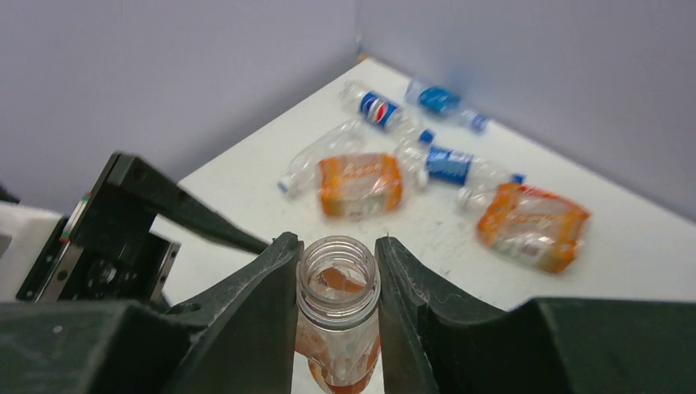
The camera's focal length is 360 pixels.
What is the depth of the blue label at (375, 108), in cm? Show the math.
True size ≈ 5.5 cm
Edges: (368, 121), (382, 98)
Size in the image = √((382 − 368)² + (121 − 98)²) = 27 px
Depth = focal length × true size / size in the image = 360 × 5.5 / 27 = 73.3 cm
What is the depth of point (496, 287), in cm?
54.5
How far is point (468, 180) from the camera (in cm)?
63.6
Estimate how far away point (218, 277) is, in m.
0.603
